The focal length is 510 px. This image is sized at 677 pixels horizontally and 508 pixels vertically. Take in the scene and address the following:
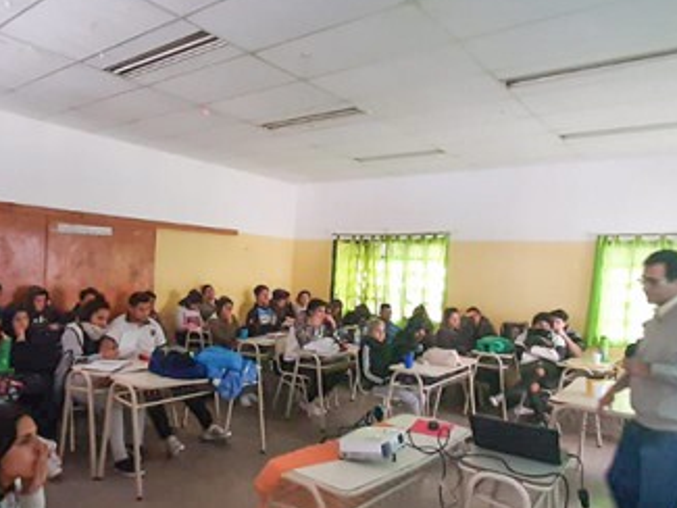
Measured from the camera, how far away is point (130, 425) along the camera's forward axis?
384cm

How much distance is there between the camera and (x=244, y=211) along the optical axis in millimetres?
8044

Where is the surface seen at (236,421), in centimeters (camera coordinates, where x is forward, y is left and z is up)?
(503, 108, -174)

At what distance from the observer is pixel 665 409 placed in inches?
99.5

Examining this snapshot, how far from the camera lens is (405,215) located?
7.97 metres

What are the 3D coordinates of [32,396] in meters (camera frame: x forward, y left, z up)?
(3.74, 2.45, -1.14)

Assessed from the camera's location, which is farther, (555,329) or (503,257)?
(503,257)

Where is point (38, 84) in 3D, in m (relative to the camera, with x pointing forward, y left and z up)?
(4.23, 2.57, 1.41)

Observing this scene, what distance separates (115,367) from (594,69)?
4.02 m

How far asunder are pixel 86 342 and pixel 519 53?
442 cm

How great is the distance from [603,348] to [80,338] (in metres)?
5.62

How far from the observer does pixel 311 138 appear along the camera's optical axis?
5.89 metres

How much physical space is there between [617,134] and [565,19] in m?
2.71

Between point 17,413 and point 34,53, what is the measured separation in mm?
3153

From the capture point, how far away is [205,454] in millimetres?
3965

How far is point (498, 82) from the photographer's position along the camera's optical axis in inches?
164

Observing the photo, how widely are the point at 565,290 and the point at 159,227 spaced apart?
520 centimetres

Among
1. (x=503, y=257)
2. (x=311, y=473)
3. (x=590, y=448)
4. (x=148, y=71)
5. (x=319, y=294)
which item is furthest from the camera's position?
(x=319, y=294)

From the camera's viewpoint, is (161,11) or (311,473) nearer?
(311,473)

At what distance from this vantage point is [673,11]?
3.10 m

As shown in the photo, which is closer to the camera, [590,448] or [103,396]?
[103,396]

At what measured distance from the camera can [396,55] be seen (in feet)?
12.0

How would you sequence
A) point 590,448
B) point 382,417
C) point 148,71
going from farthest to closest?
point 590,448, point 148,71, point 382,417
